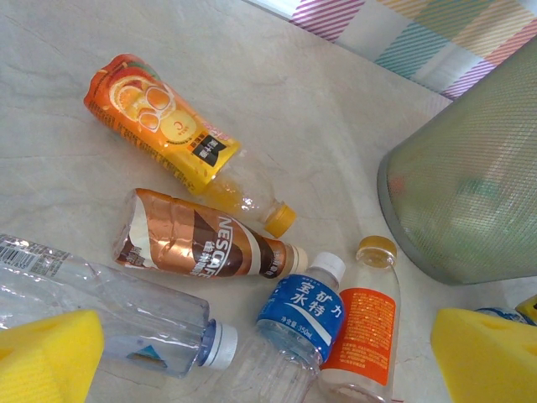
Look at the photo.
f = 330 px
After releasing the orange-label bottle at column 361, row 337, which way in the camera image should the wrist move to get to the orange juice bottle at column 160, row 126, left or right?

left

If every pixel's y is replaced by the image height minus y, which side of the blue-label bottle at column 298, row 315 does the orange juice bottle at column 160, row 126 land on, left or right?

left

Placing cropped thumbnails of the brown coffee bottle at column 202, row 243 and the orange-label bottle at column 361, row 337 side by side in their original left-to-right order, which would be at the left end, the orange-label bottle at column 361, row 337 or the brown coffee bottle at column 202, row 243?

the brown coffee bottle

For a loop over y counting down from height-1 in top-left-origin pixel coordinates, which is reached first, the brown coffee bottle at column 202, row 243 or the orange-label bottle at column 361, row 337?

the orange-label bottle

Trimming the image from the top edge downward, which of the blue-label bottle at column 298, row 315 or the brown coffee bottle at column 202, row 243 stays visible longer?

the blue-label bottle

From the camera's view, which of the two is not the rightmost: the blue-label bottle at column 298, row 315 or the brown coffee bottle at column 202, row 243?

the brown coffee bottle

